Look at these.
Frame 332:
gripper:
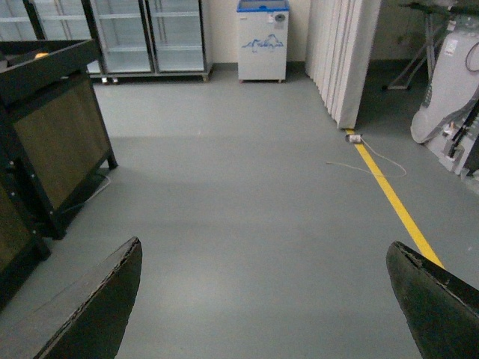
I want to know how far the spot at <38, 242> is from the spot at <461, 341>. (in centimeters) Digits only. 134.1
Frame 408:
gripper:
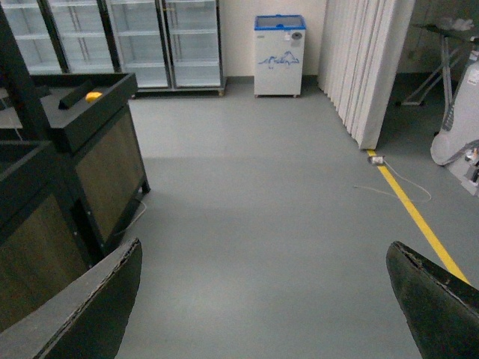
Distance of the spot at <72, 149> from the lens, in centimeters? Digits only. 101.0
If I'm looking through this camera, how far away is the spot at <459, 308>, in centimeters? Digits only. 7.1
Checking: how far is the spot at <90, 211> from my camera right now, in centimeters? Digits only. 111.3
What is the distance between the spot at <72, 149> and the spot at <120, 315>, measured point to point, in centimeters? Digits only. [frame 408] 108.2
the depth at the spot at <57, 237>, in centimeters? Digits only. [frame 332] 121.7
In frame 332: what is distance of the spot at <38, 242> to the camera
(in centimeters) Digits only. 111.9
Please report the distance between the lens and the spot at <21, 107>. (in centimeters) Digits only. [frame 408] 85.3
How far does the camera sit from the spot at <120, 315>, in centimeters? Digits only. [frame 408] 8.5
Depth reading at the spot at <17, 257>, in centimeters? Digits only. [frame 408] 79.8
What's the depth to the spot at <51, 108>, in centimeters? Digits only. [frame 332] 118.0
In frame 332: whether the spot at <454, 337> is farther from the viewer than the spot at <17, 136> No
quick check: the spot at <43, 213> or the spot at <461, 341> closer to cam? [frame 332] spot at <461, 341>
